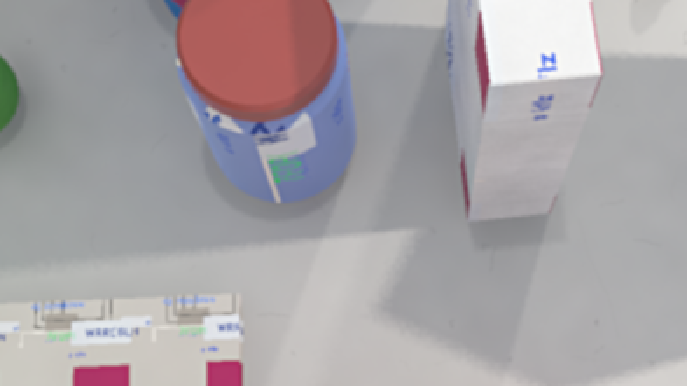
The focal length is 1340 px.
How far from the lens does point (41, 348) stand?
0.576 m

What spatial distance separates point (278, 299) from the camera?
58.8 centimetres

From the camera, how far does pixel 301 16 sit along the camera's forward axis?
495 millimetres

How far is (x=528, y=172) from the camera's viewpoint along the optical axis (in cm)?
52.7

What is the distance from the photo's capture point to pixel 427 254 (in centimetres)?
59.0

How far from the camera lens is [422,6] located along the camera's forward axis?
0.623m

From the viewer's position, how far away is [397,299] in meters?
0.586

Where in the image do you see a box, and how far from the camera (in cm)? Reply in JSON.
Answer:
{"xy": [518, 25], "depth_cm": 43.3}
